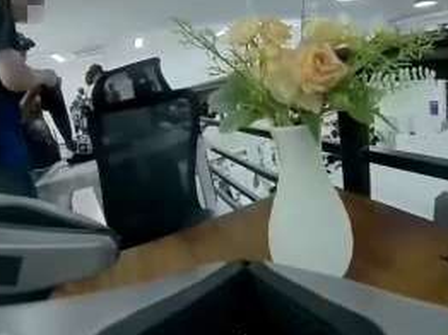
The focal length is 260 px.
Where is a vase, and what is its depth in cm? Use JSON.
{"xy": [308, 219], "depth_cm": 26.1}
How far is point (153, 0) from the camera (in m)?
3.66
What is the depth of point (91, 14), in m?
3.39
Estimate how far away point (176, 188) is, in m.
0.93
